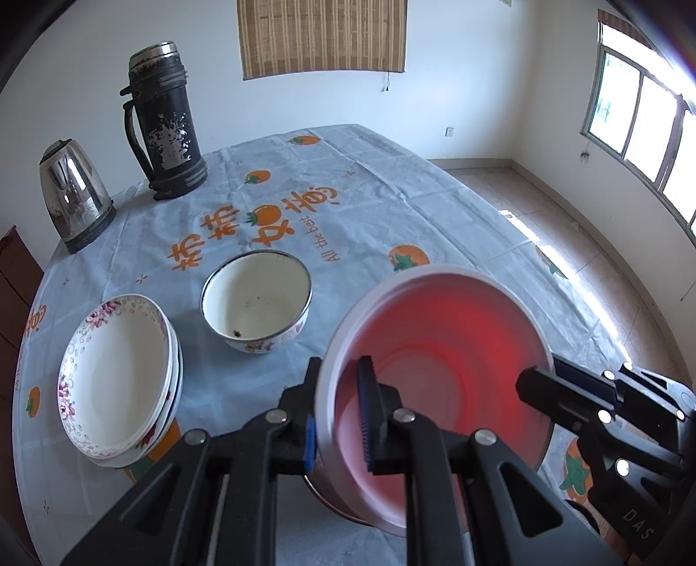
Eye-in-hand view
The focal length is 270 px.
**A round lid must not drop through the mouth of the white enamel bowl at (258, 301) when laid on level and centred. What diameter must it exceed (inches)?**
~4 inches

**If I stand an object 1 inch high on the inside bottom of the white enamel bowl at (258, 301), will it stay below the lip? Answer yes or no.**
yes

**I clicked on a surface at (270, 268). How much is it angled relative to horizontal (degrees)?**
~66 degrees

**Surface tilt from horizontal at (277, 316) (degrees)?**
~3 degrees

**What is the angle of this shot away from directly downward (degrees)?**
~41 degrees

